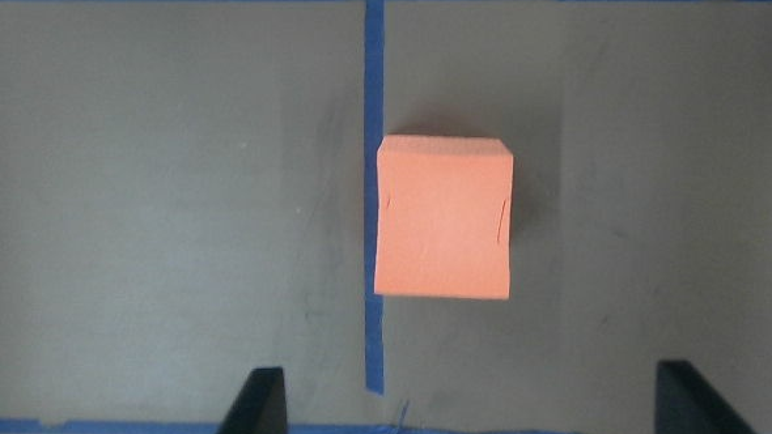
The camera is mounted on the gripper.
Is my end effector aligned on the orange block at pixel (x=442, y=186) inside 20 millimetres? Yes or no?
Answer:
No.
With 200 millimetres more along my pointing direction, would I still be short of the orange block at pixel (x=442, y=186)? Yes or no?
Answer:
No.
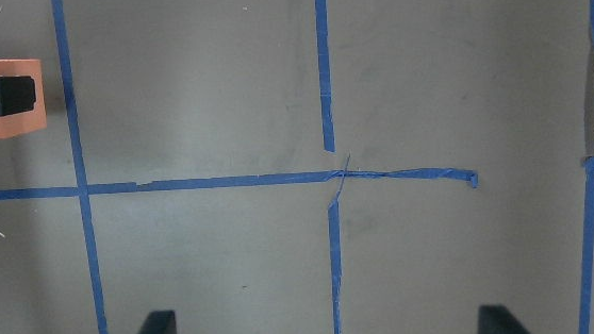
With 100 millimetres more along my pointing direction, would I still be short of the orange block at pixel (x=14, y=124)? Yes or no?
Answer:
Yes.
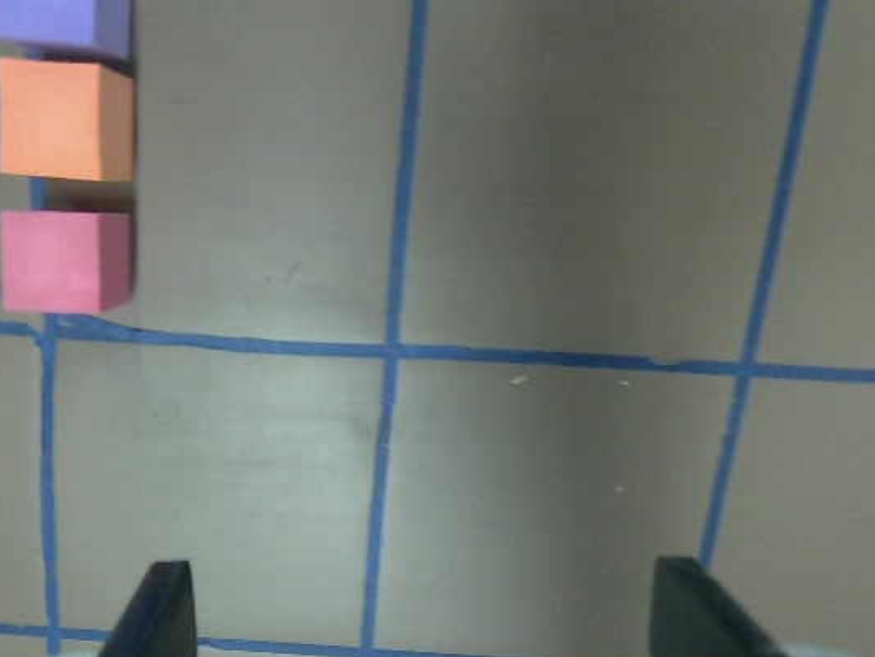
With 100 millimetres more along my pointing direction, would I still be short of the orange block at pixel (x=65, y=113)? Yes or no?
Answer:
Yes.
